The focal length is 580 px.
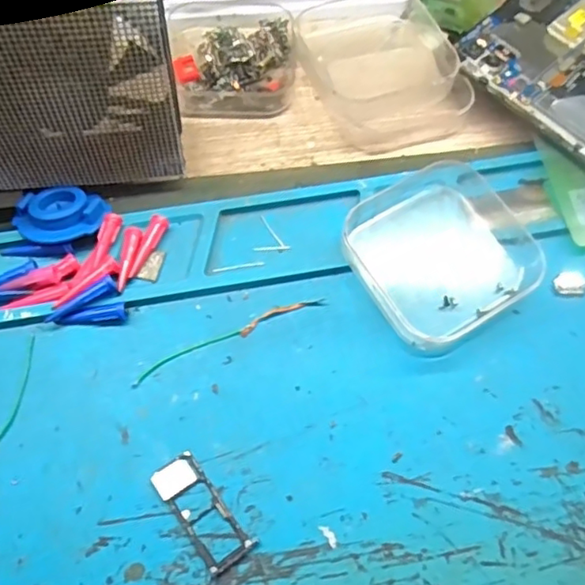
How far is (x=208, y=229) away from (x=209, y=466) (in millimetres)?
94

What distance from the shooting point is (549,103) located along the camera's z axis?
25.1cm

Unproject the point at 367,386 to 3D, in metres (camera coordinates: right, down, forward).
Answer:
(0.027, 0.034, 0.210)

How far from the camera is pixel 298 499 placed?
0.192 m

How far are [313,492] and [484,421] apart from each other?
0.214 ft

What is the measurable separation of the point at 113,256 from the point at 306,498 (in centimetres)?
11.4

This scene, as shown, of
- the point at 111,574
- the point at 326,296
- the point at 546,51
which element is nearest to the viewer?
the point at 111,574

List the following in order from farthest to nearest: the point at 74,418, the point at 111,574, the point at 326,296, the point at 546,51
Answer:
the point at 546,51, the point at 326,296, the point at 74,418, the point at 111,574

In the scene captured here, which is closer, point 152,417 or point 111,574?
point 111,574

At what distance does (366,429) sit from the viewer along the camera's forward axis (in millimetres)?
204

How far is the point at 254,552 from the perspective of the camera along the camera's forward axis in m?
0.183

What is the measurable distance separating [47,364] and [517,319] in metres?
0.177

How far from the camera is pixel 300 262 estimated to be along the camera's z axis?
23.4 centimetres

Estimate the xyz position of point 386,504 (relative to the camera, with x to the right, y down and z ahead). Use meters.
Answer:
(0.031, 0.070, 0.192)

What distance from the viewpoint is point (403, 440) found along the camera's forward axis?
0.202 metres

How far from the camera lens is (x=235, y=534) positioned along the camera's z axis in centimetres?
18.6

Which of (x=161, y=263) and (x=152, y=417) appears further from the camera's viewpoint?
(x=161, y=263)

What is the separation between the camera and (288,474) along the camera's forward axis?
0.196m

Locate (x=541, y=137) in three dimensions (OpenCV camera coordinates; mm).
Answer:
(107, -66, 253)

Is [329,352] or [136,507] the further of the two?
[329,352]

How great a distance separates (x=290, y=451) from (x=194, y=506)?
3.6 centimetres

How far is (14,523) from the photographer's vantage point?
18.4 cm

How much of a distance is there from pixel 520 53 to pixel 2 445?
26.4cm
